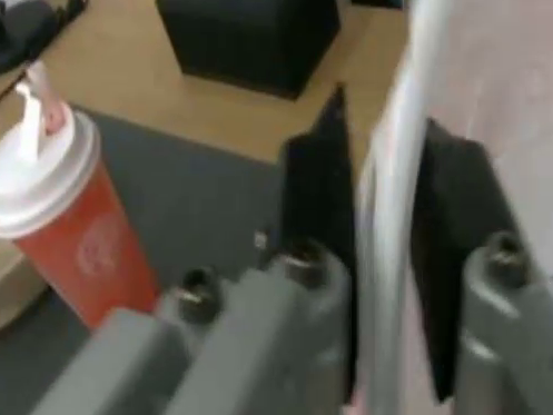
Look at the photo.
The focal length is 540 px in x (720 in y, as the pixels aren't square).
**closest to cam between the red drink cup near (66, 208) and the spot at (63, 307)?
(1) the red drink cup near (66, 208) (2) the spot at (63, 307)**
(1) the red drink cup near (66, 208)

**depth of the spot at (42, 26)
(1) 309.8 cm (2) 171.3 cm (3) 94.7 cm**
(3) 94.7 cm

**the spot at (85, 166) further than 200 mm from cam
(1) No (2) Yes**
(2) Yes

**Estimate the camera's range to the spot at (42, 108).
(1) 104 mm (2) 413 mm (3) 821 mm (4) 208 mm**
(2) 413 mm

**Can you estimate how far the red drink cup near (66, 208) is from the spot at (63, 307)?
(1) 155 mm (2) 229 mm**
(2) 229 mm

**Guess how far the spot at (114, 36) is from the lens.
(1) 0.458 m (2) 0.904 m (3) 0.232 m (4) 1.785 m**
(2) 0.904 m

